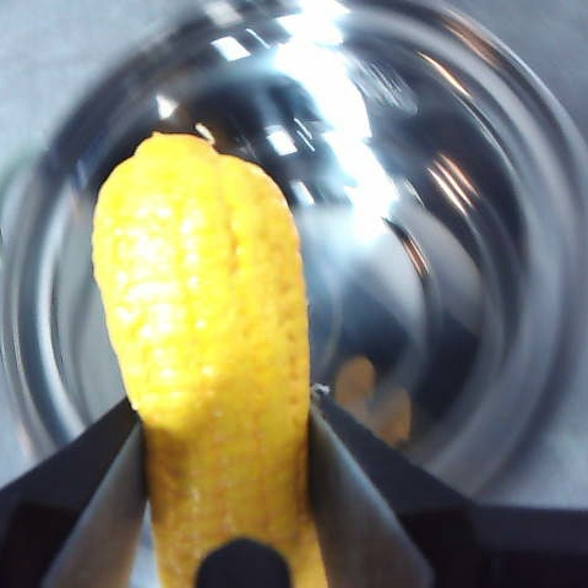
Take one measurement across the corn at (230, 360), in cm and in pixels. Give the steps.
Real size ≈ 3.7 cm
Opposite edges: (121, 369), (308, 354)
Size in pixels = √((308 - 121)² + (369 - 354)²) = 188 px
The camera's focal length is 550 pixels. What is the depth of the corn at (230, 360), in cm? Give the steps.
Distance from the camera = focal length · real size / size in pixels = 550 · 3.7 / 188 = 10.8 cm
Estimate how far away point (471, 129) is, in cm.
24.4
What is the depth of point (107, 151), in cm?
27.9
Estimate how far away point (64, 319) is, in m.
0.260
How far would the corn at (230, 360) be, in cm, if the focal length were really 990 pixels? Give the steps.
Distance from the camera = focal length · real size / size in pixels = 990 · 3.7 / 188 = 19.5 cm
